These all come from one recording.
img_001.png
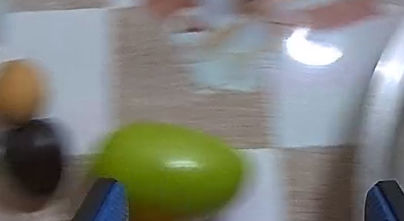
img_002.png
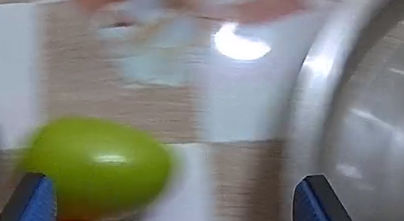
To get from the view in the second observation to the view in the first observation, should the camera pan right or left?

left

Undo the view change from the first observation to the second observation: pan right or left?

left

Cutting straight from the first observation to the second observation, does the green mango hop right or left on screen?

left

